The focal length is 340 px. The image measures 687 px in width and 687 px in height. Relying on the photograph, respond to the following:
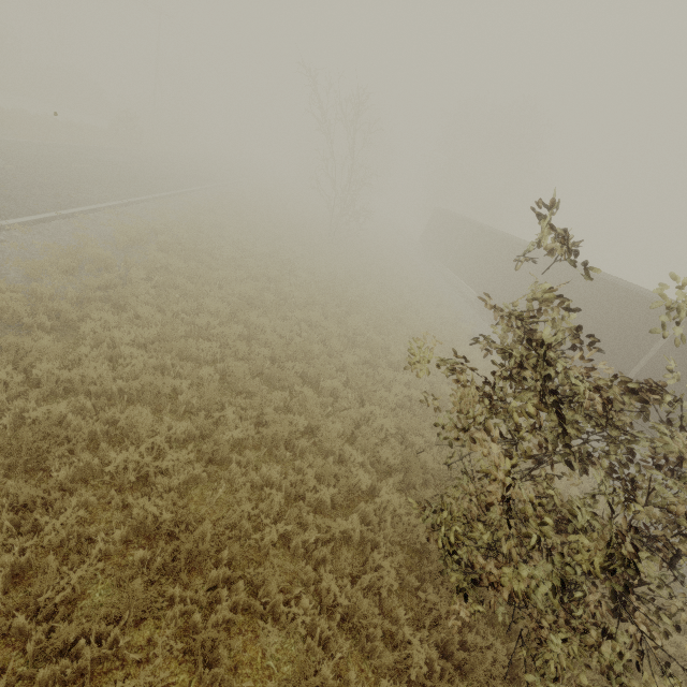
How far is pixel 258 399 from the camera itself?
7402 millimetres

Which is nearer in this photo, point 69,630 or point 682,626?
point 69,630

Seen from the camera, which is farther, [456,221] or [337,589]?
[456,221]

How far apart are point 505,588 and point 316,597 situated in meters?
2.81

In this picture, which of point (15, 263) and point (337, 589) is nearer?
point (337, 589)

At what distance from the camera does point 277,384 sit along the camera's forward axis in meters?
8.74

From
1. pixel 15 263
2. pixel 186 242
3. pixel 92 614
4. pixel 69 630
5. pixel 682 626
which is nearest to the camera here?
pixel 69 630

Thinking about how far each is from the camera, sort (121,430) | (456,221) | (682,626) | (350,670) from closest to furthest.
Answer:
(350,670) → (121,430) → (682,626) → (456,221)

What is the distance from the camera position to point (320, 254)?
2072 centimetres

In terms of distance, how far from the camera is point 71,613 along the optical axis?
3.92 m

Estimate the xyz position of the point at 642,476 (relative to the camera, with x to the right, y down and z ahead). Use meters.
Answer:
(3.39, 1.50, 3.90)

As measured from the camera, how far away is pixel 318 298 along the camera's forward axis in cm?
1420

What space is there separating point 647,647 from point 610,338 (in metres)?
11.4

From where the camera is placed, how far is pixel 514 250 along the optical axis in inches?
769

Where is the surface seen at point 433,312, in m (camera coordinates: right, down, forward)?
(5.04, -1.72, 19.33)

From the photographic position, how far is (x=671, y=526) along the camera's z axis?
12.1 ft

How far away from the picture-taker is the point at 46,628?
11.8ft

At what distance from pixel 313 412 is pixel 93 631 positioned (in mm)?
4958

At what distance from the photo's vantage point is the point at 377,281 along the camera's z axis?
20703mm
